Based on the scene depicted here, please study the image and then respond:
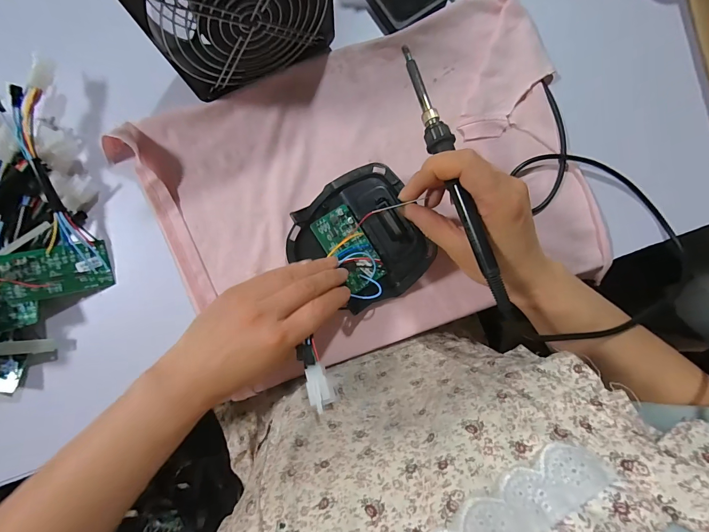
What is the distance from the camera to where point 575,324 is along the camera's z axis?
0.266m

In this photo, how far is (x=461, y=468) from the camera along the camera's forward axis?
179 millimetres

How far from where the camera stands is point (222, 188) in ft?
1.094

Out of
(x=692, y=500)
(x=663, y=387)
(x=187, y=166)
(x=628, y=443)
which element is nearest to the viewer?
(x=692, y=500)

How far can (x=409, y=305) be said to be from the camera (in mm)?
335

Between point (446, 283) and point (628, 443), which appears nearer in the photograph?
point (628, 443)

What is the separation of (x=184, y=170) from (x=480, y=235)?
11.34 inches

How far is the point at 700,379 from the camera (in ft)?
0.898

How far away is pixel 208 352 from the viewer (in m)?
0.250

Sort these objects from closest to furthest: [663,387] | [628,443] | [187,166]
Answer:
1. [628,443]
2. [663,387]
3. [187,166]

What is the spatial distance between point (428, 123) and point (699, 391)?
30.9cm

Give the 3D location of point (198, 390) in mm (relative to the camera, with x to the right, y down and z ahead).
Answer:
(-116, 92, 245)

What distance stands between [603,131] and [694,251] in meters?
0.493

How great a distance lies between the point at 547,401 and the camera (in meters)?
0.203

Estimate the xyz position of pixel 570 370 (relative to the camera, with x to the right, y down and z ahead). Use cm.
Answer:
(14.5, 7.0, 22.2)

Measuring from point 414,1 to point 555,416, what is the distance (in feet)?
1.323

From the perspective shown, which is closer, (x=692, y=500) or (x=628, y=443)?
(x=692, y=500)

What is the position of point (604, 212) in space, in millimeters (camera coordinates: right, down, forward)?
(258, -55, 342)

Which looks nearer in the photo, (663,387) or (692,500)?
(692,500)

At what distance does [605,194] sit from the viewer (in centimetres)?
33.9

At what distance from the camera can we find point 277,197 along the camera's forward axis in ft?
1.092

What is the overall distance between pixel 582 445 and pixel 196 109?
1.335 feet

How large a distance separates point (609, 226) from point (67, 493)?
20.18 inches
